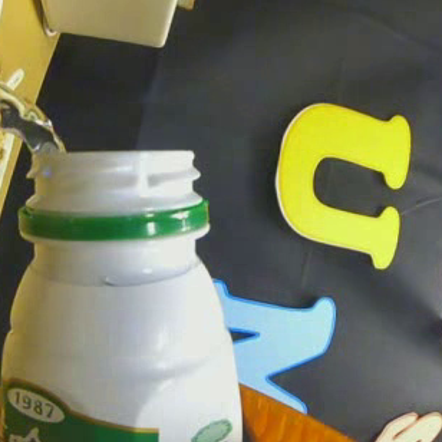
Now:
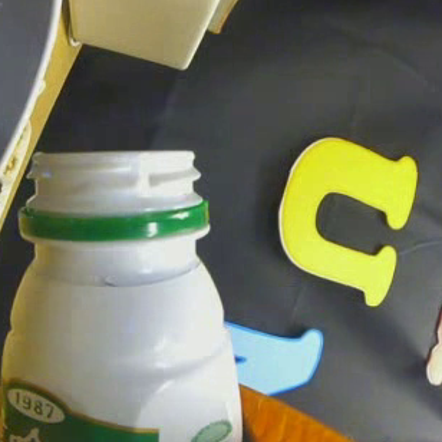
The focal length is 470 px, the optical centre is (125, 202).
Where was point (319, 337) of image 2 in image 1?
[331, 305]
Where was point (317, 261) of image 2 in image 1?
[320, 228]
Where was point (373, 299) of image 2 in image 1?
[381, 261]
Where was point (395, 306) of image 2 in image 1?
[404, 267]
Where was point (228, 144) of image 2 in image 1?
[217, 120]
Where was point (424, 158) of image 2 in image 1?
[415, 116]
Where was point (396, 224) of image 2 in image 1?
[395, 184]
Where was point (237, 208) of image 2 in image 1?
[233, 182]
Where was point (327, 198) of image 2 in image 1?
[323, 164]
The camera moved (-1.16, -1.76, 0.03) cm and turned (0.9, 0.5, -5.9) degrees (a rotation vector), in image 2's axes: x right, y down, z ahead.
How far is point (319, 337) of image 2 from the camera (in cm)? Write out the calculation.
Same point in image 1: (331, 305)
Lens distortion: too large to triangulate
Depth by eye ≈ 73.9 cm
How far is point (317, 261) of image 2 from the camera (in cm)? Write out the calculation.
Same point in image 1: (320, 228)
Lens distortion: too large to triangulate
Depth by eye ≈ 74.0 cm
